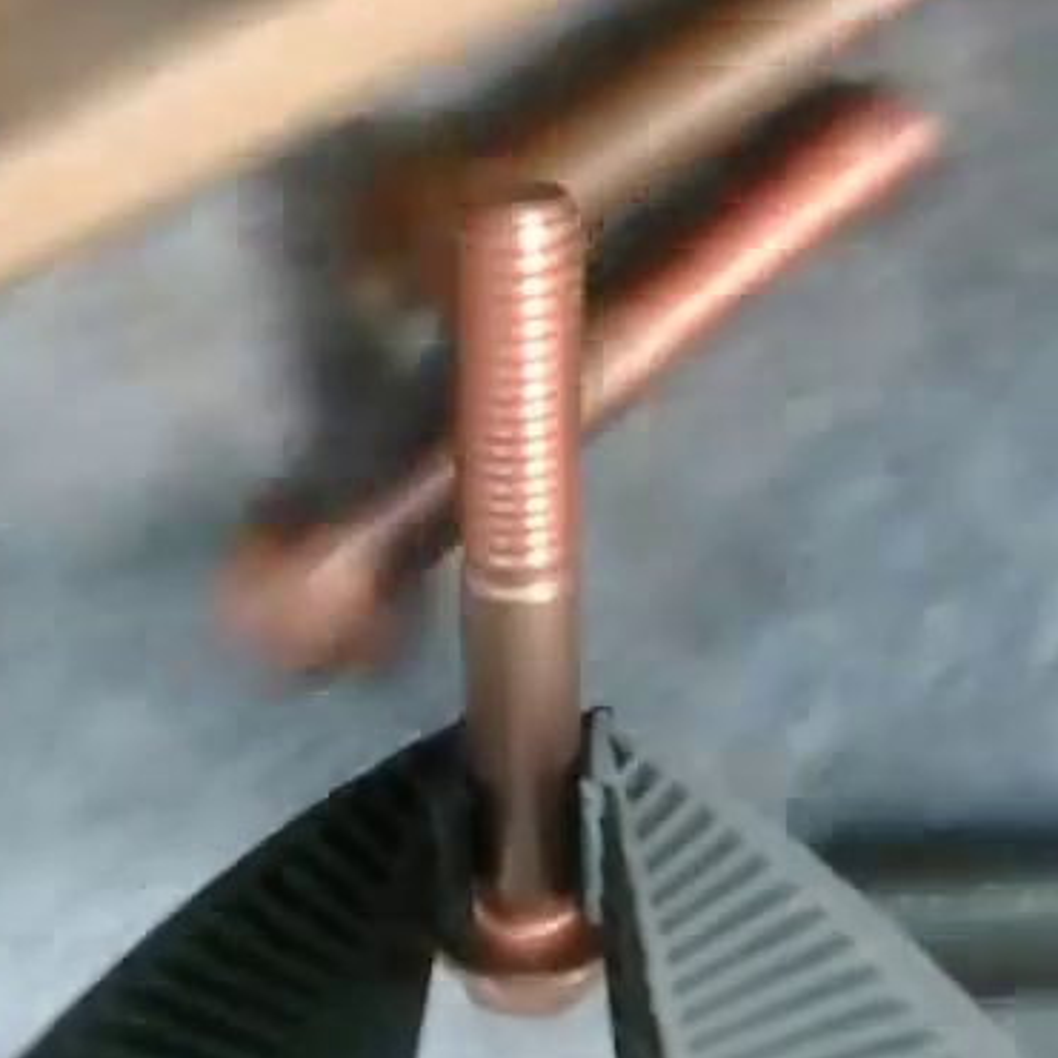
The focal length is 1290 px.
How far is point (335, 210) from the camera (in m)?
0.120
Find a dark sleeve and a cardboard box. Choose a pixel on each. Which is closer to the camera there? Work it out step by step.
Dark sleeve: pixel (1016, 905), depth ≈ 14.1 cm
Cardboard box: pixel (75, 172), depth ≈ 6.8 cm
Compare the depths: 6.8 < 14.1
Closer: cardboard box
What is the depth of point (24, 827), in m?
0.149
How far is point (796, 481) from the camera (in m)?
0.130
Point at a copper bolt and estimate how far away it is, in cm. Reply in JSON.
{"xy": [521, 453], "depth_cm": 10.4}
